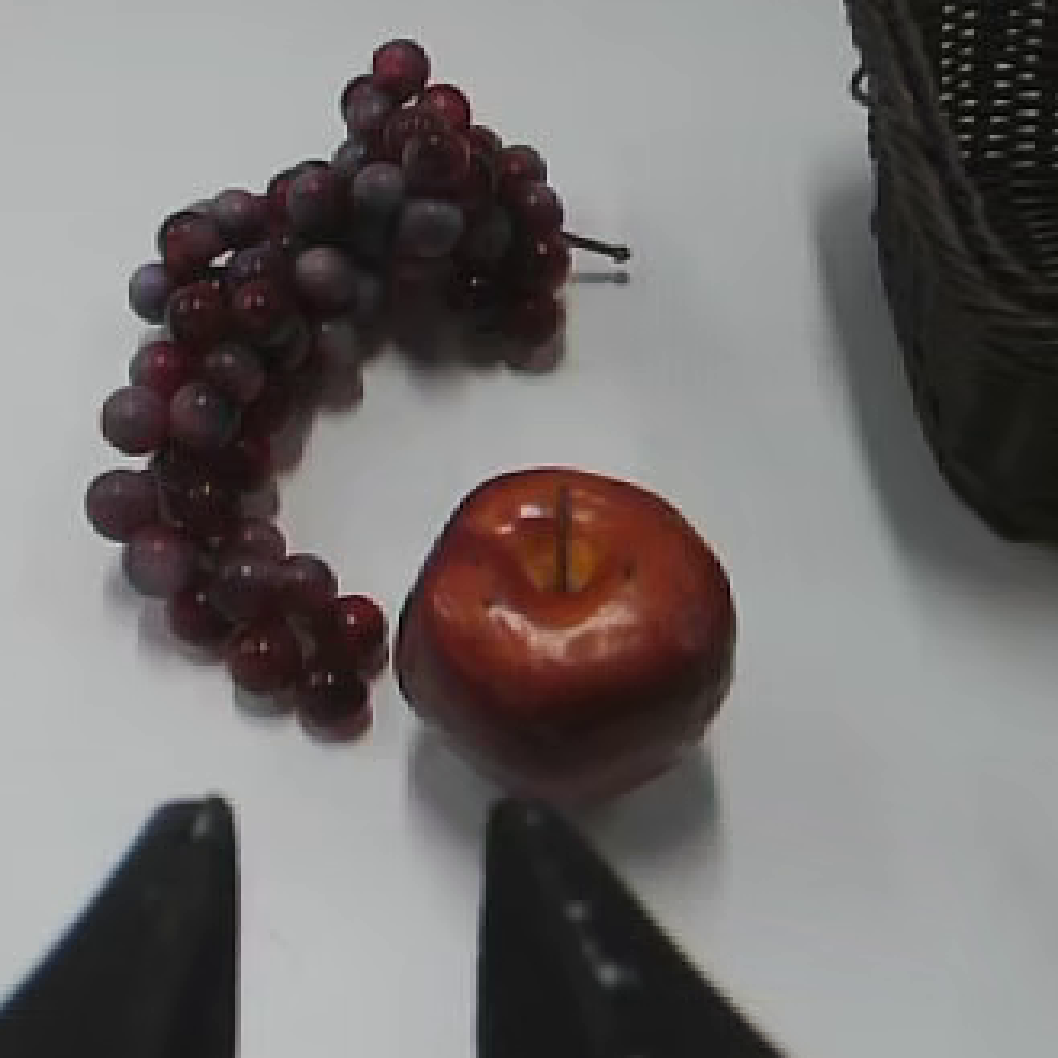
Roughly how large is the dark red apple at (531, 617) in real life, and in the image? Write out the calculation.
True size: about 6.7 cm
Edge pixels: (424, 564), (714, 709)
Apparent size = sqrt((714 - 424)^2 + (709 - 564)^2) = 324 px
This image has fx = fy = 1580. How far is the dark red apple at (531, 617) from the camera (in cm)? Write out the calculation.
Depth = focal length * true size / apparent size = 1580 * 6.7 / 324 = 32.7 cm
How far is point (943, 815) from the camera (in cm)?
37.3
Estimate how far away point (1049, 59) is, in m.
0.495
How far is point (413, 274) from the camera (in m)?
0.459
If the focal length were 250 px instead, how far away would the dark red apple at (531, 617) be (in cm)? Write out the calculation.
Depth = focal length * true size / apparent size = 250 * 6.7 / 324 = 5.2 cm
